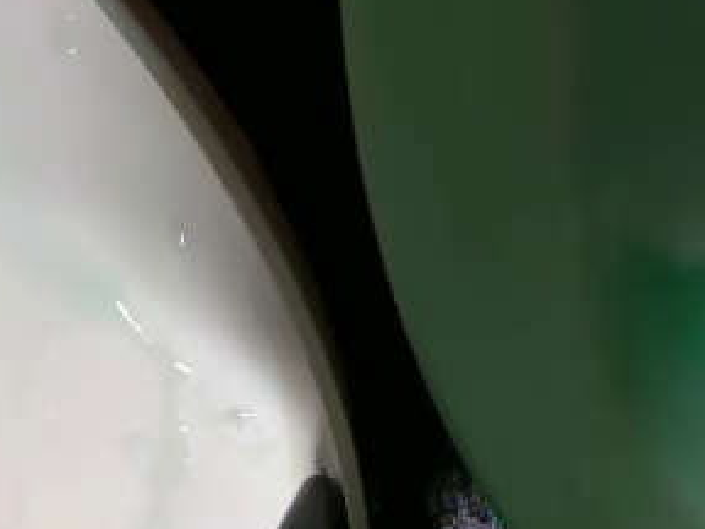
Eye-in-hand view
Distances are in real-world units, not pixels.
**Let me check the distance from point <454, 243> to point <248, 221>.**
about 2.3 cm

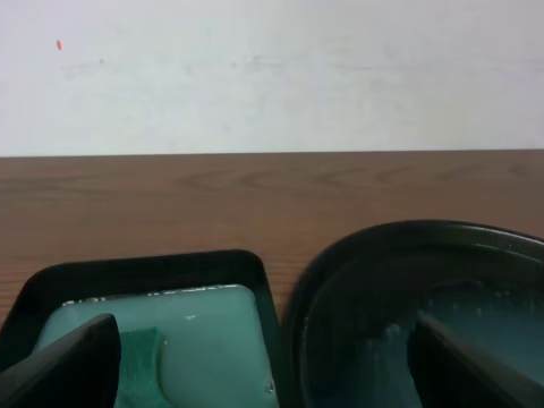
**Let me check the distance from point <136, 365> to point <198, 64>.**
about 42.4 cm

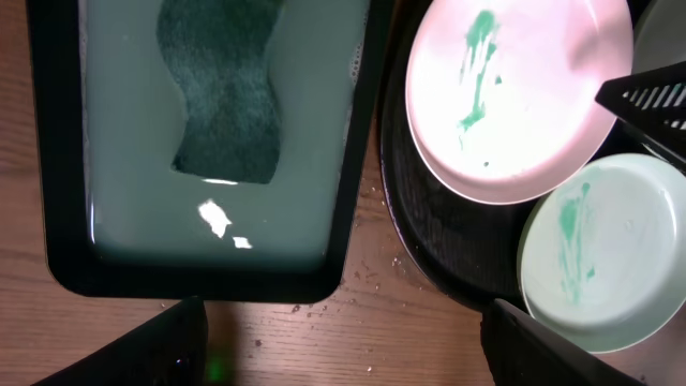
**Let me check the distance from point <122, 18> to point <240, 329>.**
about 24.5 cm

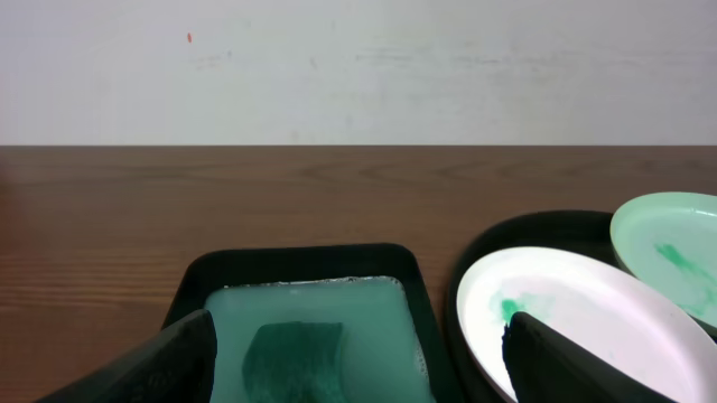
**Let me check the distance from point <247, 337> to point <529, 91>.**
about 53.7 cm

